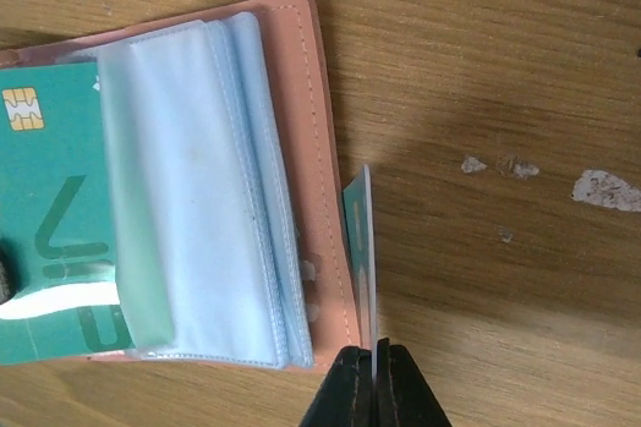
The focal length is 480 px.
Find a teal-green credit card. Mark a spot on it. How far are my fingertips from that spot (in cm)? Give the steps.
Where the fingertips would meet: pixel (375, 373), depth ≈ 9.6 cm
Teal-green credit card: pixel (43, 169), depth ≈ 13.1 cm
Forward = object depth − fingertip depth = 13.1 − 9.6 = 3.5 cm
Right of the fingertips ≈ -9.2 cm
Down from the fingertips ≈ -4.4 cm
Total distance = √(forward² + right² + down²) = √(3.5² + (-9.2)² + (-4.4)²) = 10.8 cm
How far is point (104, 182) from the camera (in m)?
0.13
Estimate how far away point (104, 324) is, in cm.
14.3
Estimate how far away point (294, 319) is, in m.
0.13
